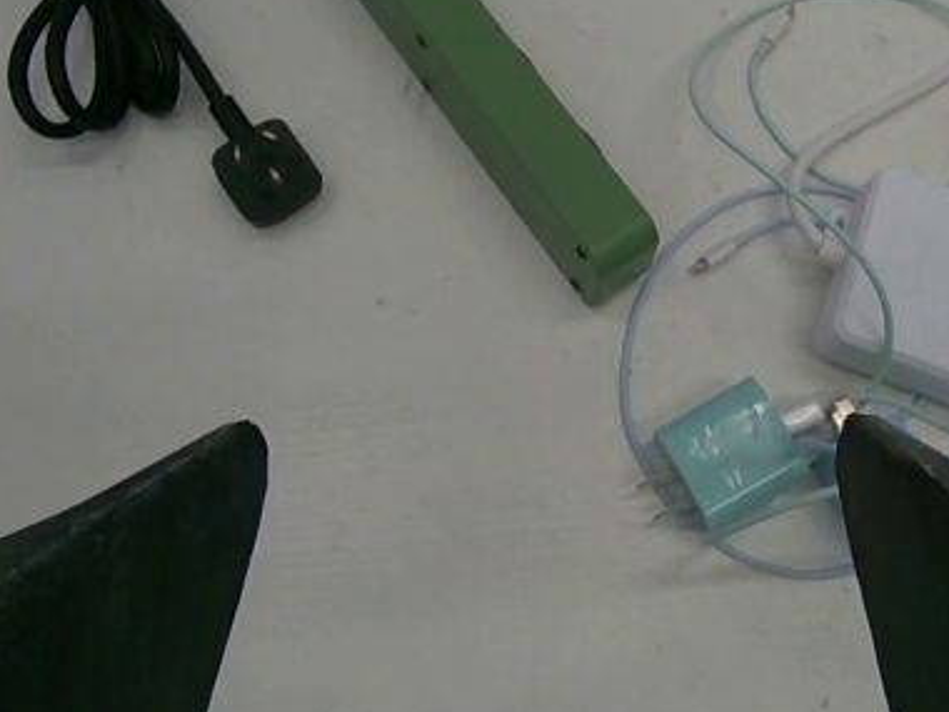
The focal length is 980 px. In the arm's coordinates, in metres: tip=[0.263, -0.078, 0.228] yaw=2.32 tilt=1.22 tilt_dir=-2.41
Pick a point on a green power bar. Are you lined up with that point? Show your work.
Green power bar: pixel (455, 41)
Going straight down, the gripper lands at: (546, 565)
Gap right in the picture ~ -0.039 m
Gap up in the picture ~ 0.191 m
Picture right, in the arm's axes = (cos(yaw), sin(yaw)) = (cos(2.32), sin(2.32)) = (-0.681, 0.732)
Picture up, in the arm's axes = (-sin(yaw), cos(yaw)) = (-0.732, -0.681)
Move = gap right * picture right + gap up * picture up = -0.039 * (-0.681, 0.732) + 0.191 * (-0.732, -0.681) = (-0.113, -0.159) m
Goal = tip + move = (0.263, -0.078) + (-0.113, -0.159) = (0.150, -0.237) m
Length of the move = sqrt((-0.113)**2 + (-0.159)**2) = 0.195 m
Lined up (within 0.02 m)? 0.195 >= 0.02, so no
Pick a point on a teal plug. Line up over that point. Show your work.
Teal plug: pixel (737, 453)
Going straight down, the gripper lands at: (546, 565)
Gap right in the picture ~ 0.066 m
Gap up in the picture ~ 0.036 m
Picture right, in the arm's axes = (cos(yaw), sin(yaw)) = (cos(2.32), sin(2.32)) = (-0.681, 0.732)
Picture up, in the arm's axes = (-sin(yaw), cos(yaw)) = (-0.732, -0.681)
Move = gap right * picture right + gap up * picture up = 0.066 * (-0.681, 0.732) + 0.036 * (-0.732, -0.681) = (-0.071, 0.024) m
Goal = tip + move = (0.263, -0.078) + (-0.071, 0.024) = (0.192, -0.054) m
Length of the move = sqrt((-0.071)**2 + 0.024**2) = 0.075 m
Already lined up (within 0.02 m)? 0.075 >= 0.02, so no
